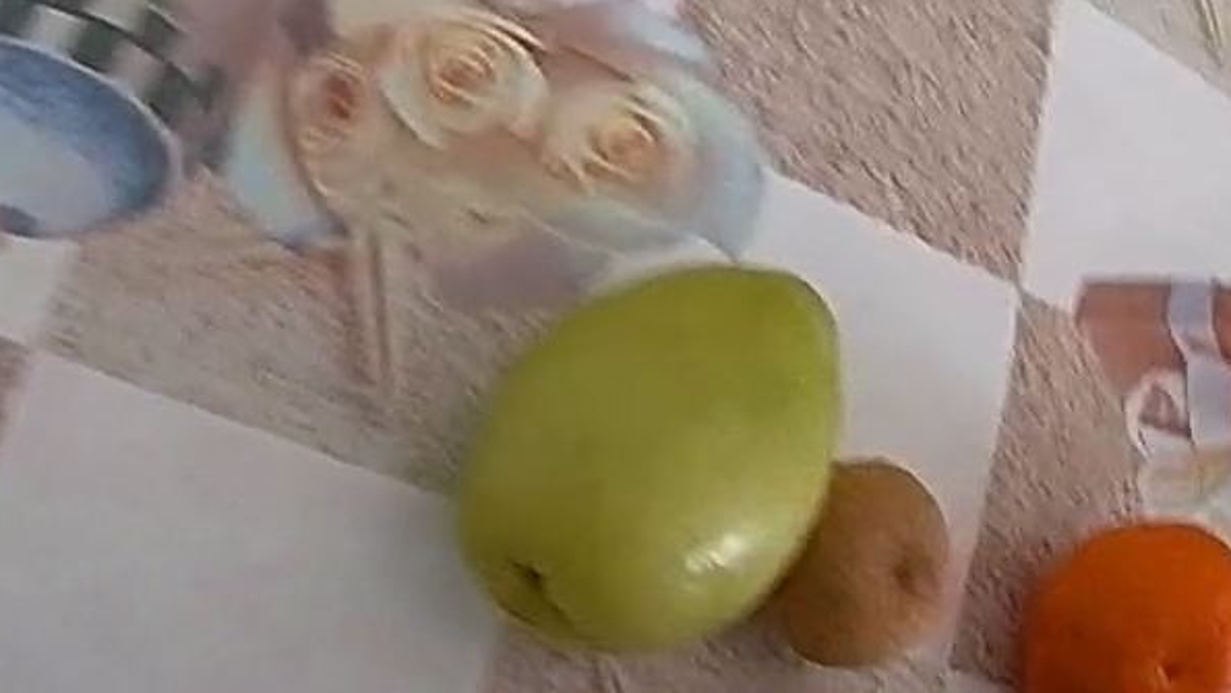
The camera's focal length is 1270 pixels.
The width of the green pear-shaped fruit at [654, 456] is 4.1 cm.
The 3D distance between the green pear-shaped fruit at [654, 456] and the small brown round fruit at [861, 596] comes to 3.8 cm.
